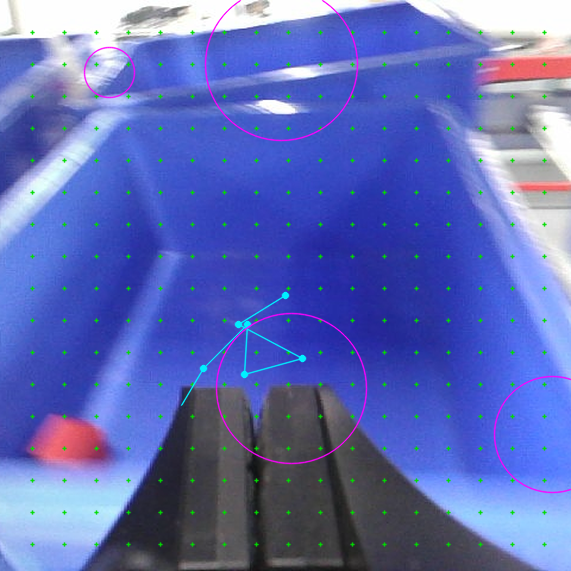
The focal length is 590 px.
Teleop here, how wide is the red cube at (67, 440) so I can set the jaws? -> 1.3 inches
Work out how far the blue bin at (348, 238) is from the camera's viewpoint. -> 26.1 inches
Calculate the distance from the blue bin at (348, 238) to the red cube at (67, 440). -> 14.8 inches
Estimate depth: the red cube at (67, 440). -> 16.5 inches
